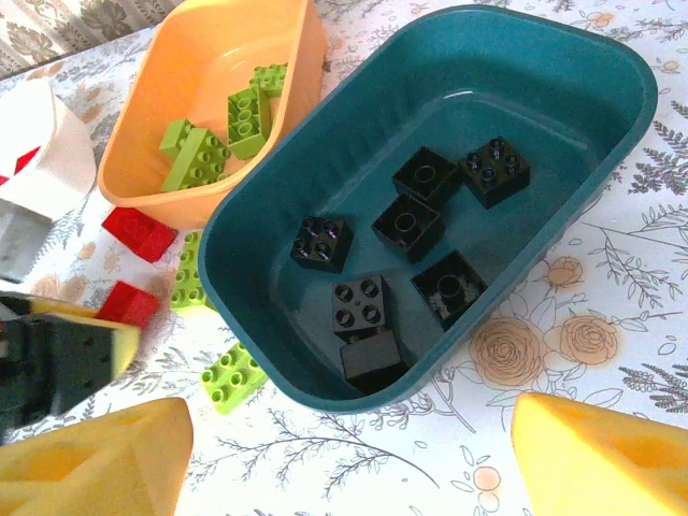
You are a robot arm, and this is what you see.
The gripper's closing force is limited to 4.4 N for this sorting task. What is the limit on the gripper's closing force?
4.4 N
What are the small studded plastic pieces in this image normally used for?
Building toy structures
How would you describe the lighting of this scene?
Bright
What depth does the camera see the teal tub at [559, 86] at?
0.254m.
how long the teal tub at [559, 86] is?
0.246m.
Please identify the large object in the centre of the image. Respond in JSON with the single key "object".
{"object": "teal plastic tub"}
